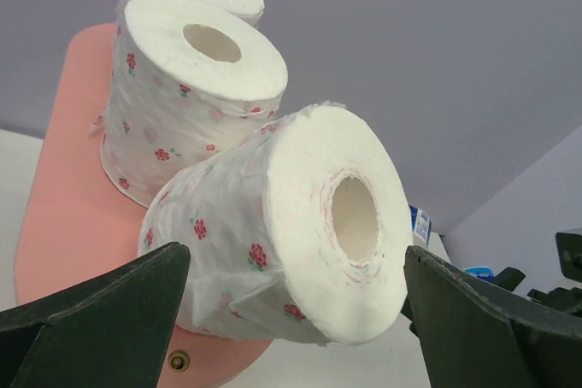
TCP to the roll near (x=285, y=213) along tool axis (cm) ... 0.7
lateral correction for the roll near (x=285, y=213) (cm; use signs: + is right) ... -0.3
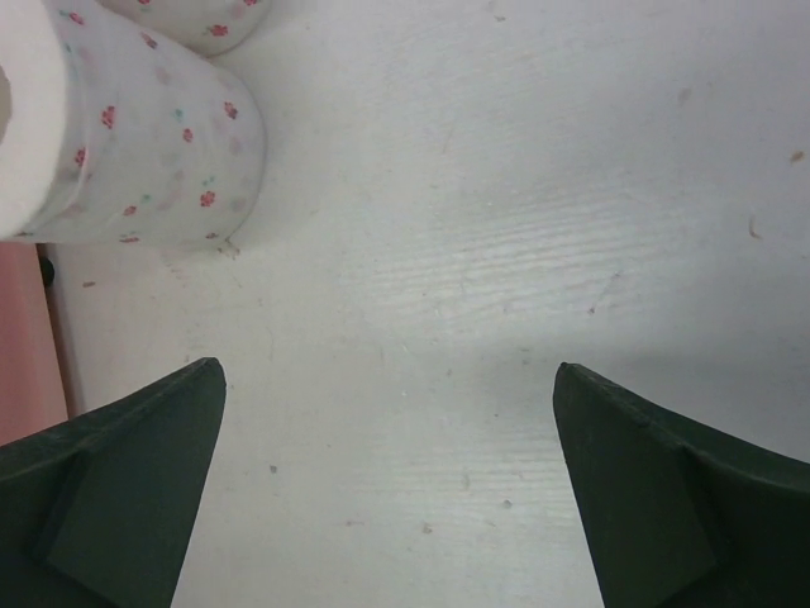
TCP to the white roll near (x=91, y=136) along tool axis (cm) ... 10.2
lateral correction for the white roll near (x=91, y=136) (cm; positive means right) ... -11.5
